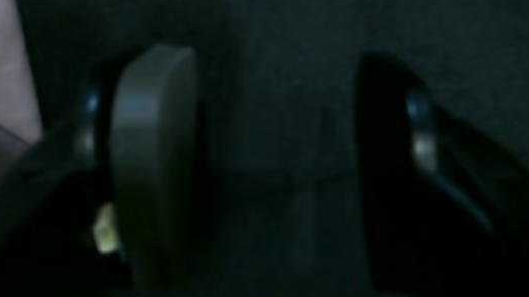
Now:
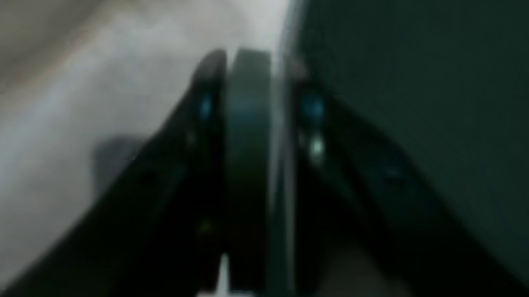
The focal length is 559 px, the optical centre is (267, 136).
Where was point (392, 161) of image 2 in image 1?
on the gripper
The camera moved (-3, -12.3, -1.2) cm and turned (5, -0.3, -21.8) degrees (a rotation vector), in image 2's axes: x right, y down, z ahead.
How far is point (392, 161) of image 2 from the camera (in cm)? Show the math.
In image 1: it moves with the camera, so can't triangulate
Depth by eye ≈ 8.3 cm
